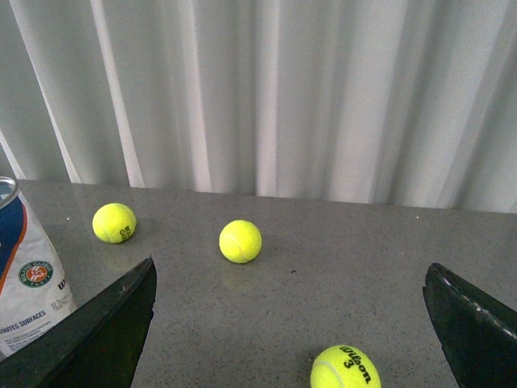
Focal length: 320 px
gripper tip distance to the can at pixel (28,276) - 11.4in.
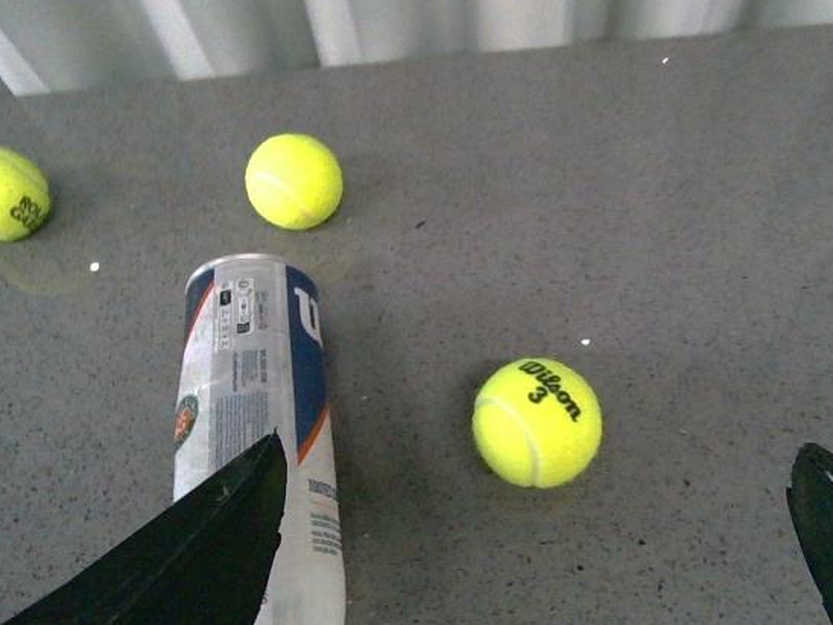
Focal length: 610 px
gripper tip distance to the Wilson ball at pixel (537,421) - 7.8in.
